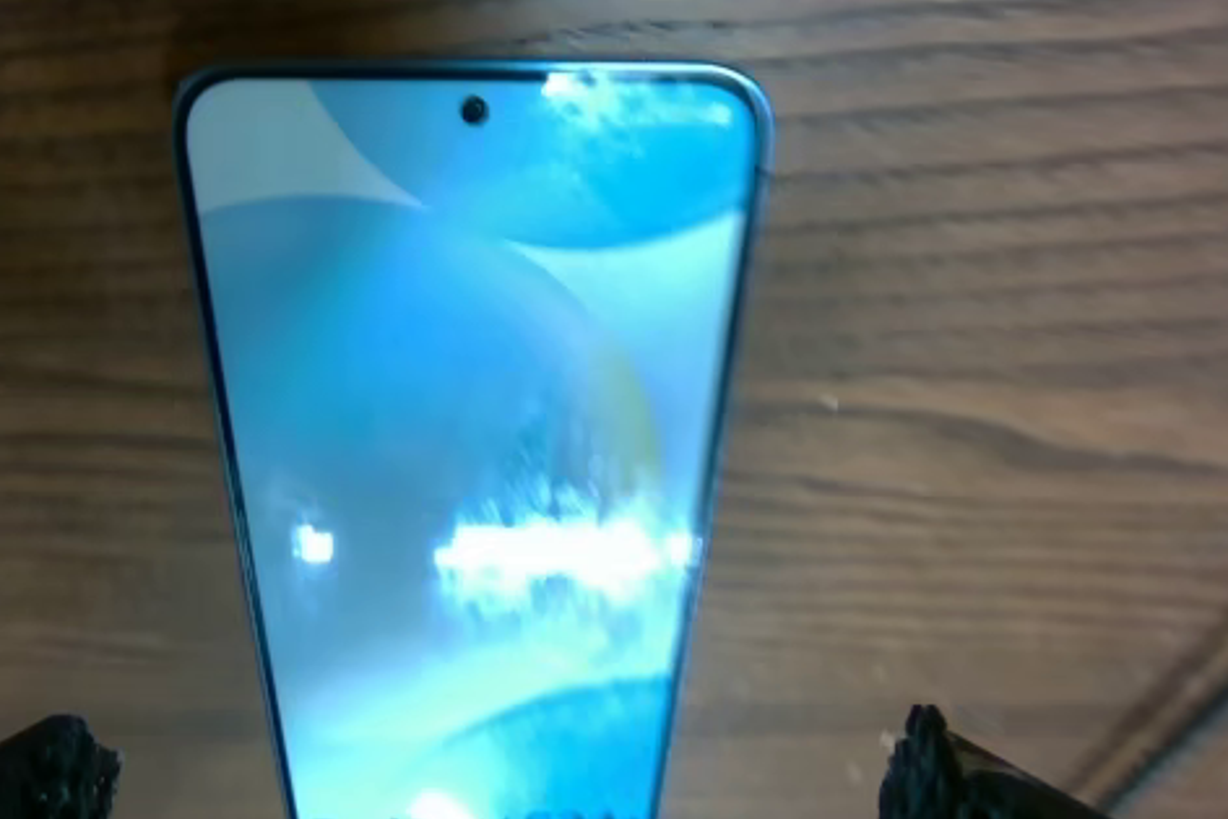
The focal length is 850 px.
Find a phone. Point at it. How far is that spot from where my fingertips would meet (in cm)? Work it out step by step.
Where the fingertips would meet: at (499, 766), depth ≈ 9.5 cm
Phone: at (472, 219), depth ≈ 11.1 cm
Forward = object depth - fingertip depth = 11.1 - 9.5 = 1.6 cm
Right of the fingertips ≈ -0.4 cm
Down from the fingertips ≈ -6.6 cm
Distance = sqrt(forward^2 + right^2 + down^2) = sqrt(1.6^2 + (-0.4)^2 + (-6.6)^2) = 6.8 cm
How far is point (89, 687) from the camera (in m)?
0.160
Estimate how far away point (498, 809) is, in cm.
17.0
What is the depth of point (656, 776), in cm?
16.8
